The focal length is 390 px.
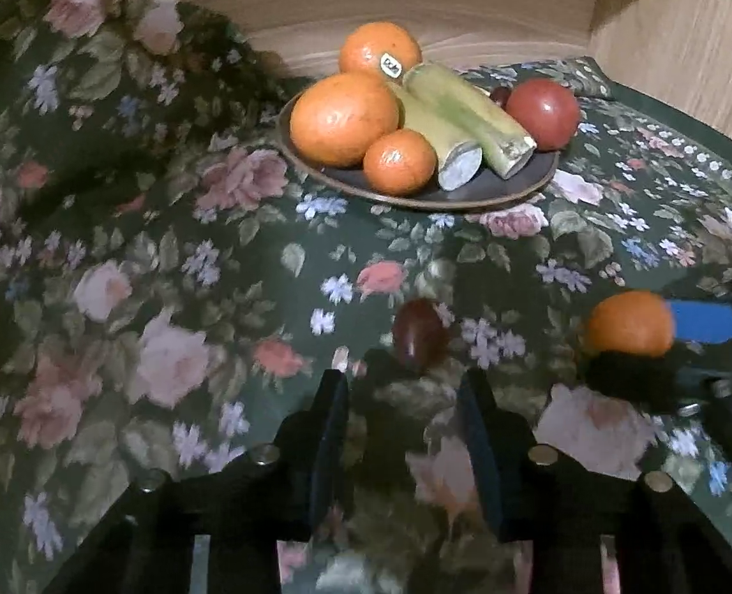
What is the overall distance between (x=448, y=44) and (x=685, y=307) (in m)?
0.36

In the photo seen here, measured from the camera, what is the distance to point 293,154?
0.21 m

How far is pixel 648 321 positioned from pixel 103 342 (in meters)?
0.22

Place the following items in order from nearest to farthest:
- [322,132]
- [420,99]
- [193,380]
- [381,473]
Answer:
1. [381,473]
2. [193,380]
3. [322,132]
4. [420,99]

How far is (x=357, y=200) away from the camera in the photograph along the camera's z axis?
0.713 feet

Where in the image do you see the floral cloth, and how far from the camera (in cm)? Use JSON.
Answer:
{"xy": [162, 278], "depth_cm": 18.1}

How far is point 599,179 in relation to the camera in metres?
0.24

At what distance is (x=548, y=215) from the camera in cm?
21.0

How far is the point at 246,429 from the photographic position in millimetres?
130

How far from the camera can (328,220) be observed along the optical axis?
0.21 meters

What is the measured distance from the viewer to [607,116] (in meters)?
0.32

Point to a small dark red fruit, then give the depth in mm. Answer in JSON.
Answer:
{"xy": [418, 329], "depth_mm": 145}

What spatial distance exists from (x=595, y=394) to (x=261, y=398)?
5.17 inches

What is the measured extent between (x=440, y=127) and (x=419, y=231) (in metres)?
0.06

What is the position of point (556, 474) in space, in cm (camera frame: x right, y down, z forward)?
(3.8, 3.7, 6.7)

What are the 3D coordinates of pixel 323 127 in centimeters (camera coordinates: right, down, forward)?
(-2.4, -8.9, 19.3)

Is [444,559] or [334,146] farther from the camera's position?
[334,146]

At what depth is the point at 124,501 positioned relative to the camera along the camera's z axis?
0.203 feet

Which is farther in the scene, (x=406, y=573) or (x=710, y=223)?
(x=710, y=223)
